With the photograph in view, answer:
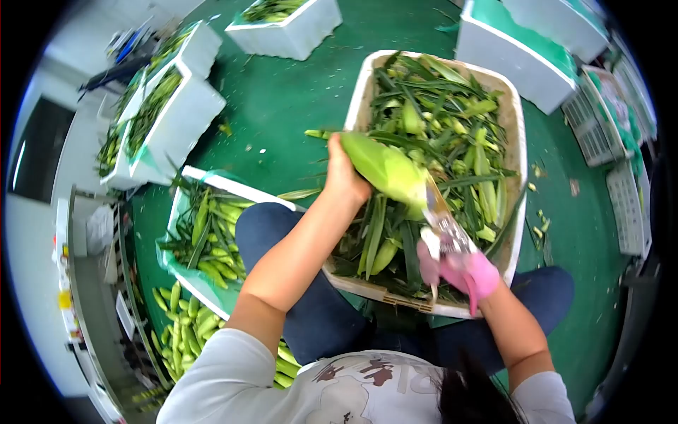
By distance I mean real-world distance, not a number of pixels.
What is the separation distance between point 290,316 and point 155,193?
5.378 feet

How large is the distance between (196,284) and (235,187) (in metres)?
0.441

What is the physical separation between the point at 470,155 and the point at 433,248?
1.160 feet

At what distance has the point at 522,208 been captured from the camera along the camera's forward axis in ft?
1.210

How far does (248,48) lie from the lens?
1.139m

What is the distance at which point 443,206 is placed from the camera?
0.840 feet

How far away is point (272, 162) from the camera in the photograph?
1004 mm

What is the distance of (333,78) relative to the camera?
98.8cm

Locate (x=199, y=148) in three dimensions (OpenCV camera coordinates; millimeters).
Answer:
(-880, -384, 1160)

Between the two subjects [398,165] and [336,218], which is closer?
[398,165]

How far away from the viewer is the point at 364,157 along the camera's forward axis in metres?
0.302

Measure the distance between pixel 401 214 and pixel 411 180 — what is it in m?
0.246

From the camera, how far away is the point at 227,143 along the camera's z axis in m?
1.101

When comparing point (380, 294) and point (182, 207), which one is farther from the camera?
point (182, 207)

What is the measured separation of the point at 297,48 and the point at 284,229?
1.068 m

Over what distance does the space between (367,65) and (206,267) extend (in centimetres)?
96.7

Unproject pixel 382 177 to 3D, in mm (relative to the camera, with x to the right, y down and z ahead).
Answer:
(58, -39, 269)

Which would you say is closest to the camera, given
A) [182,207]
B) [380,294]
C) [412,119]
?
[380,294]

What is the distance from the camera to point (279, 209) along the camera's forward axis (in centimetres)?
40.8

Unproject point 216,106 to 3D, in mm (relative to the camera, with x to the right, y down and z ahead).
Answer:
(-633, -539, 930)

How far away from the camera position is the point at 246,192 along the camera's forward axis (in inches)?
25.52

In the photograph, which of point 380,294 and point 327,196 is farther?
point 380,294

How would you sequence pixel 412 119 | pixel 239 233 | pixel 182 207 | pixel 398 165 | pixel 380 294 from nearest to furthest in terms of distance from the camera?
pixel 398 165 → pixel 239 233 → pixel 380 294 → pixel 412 119 → pixel 182 207
